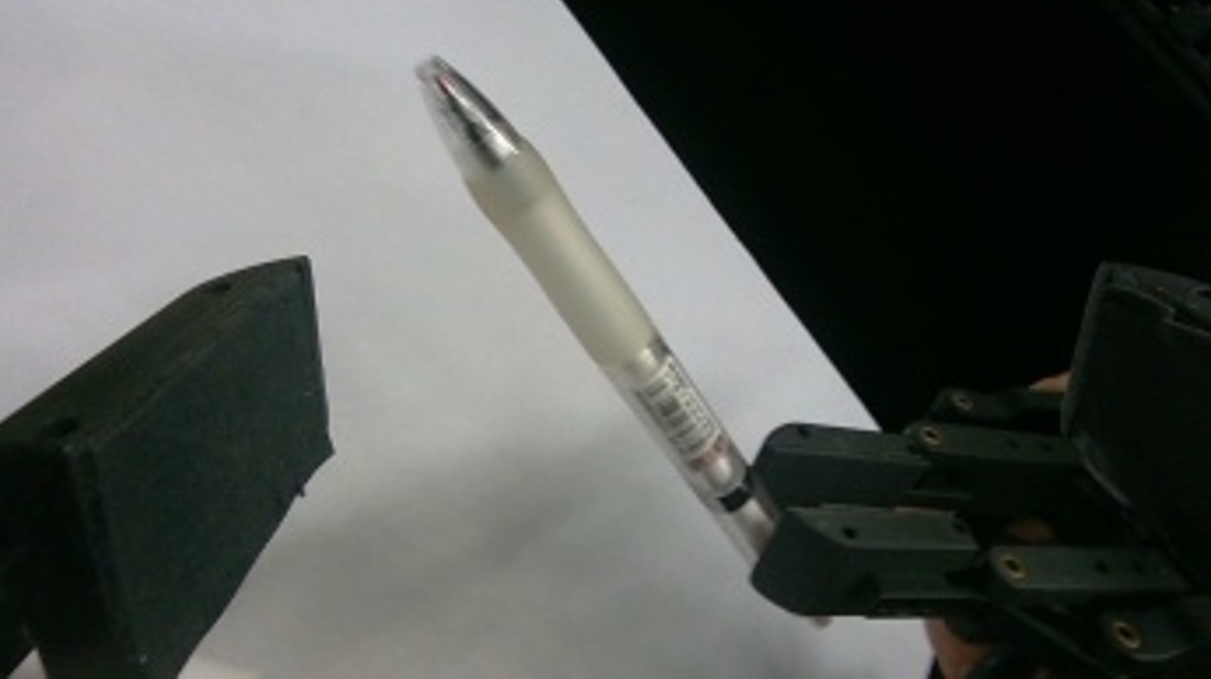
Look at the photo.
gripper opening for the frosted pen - 12 millimetres
